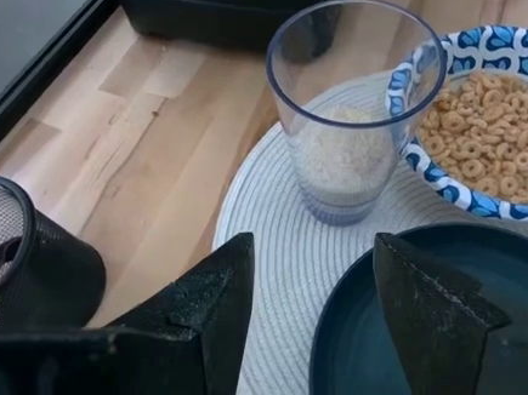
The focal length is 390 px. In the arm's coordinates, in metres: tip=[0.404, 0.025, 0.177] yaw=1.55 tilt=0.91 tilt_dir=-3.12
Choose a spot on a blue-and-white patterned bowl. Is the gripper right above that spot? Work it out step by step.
Blue-and-white patterned bowl: pixel (498, 49)
Going straight down, the gripper lands at: (310, 342)
Gap right in the picture ≈ 0.171 m
Gap up in the picture ≈ 0.232 m
Picture right, in the arm's axes = (cos(yaw), sin(yaw)) = (cos(1.55), sin(1.55)) = (0.021, 1.000)
Picture up, in the arm's axes = (-sin(yaw), cos(yaw)) = (-1.000, 0.021)
Move = gap right * picture right + gap up * picture up = 0.171 * (0.021, 1.000) + 0.232 * (-1.000, 0.021) = (-0.228, 0.176) m
Target = tip + move = (0.404, 0.025) + (-0.228, 0.176) = (0.176, 0.201) m
Length of the move = sqrt((-0.228)^2 + 0.176^2) = 0.288 m
Lined up (within 0.02 m)? 0.288 >= 0.02, so no
